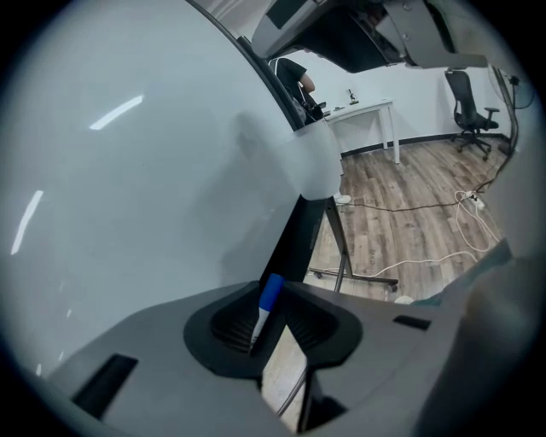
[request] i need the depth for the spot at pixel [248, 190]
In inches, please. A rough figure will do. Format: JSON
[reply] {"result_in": 5}
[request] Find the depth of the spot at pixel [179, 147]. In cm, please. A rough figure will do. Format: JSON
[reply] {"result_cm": 8}
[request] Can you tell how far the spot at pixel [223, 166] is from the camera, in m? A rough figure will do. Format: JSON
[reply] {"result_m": 0.11}
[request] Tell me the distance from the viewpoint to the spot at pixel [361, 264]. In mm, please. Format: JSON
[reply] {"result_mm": 812}
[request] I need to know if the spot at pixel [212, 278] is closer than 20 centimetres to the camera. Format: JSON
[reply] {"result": true}
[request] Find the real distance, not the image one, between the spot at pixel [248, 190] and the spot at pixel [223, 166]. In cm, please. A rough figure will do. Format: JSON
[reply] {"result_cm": 4}
